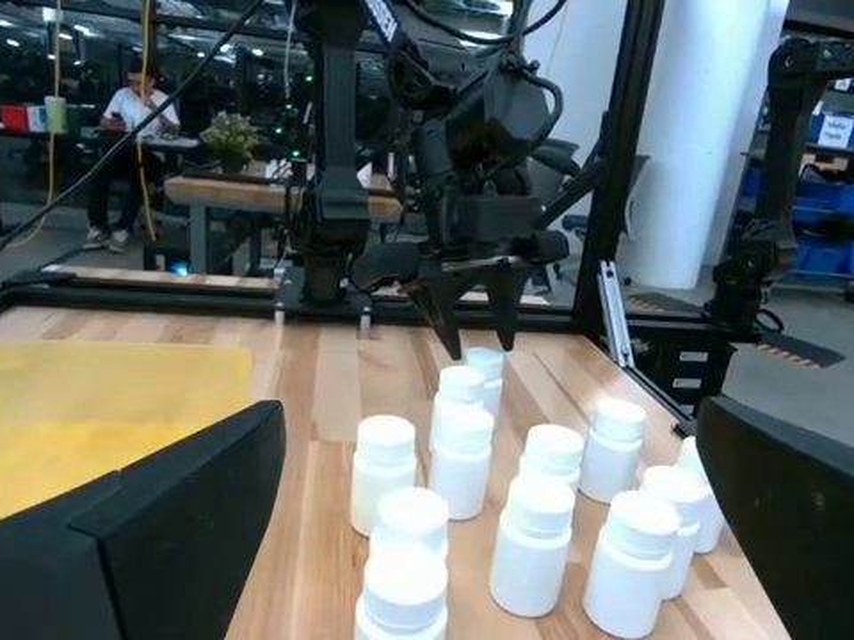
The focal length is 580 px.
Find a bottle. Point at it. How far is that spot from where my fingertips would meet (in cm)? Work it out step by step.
Where the fingertips would meet: at (499, 426), depth ≈ 11.0 cm
Bottle: at (534, 532), depth ≈ 30.3 cm
Ahead = object depth - fingertip depth = 30.3 - 11.0 = 19.3 cm
Right of the fingertips ≈ 3.7 cm
Down from the fingertips ≈ 9.0 cm
Total distance = √(ahead² + right² + down²) = √(19.3² + 3.7² + 9.0²) = 21.6 cm
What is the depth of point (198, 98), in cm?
359.1
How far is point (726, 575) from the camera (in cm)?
37.0
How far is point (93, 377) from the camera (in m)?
0.445
